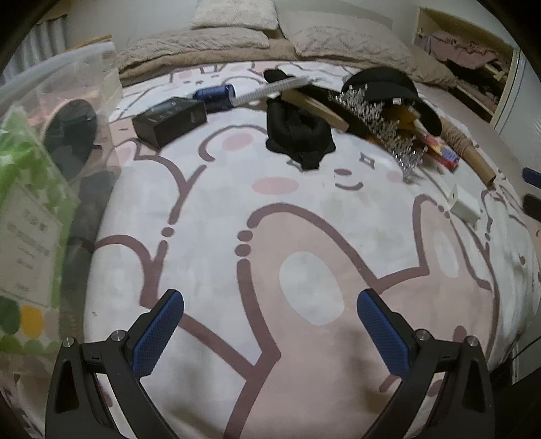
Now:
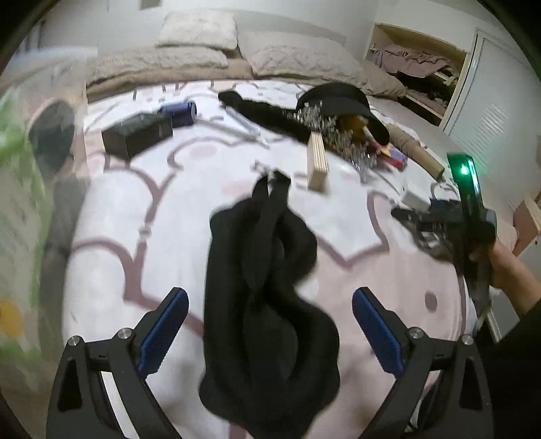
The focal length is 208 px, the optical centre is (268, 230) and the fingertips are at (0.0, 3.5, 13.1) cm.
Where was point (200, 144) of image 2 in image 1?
[235, 132]
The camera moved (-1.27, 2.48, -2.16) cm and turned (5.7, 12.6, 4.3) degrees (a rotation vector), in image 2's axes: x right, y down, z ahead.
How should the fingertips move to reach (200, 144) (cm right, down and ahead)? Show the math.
In image 1: (235, 132)
Lens distortion: too large to triangulate
Estimated depth ≈ 30.0 cm
Right of the camera ≈ -10.9 cm
Down from the camera ≈ -13.8 cm
From the fingertips = (right, down, depth) − fingertips = (-10.9, -13.8, 30.0) − (0.0, 3.5, 13.1) = (-10.9, -17.3, 16.9) cm
Would the fingertips close on that exact spot? no
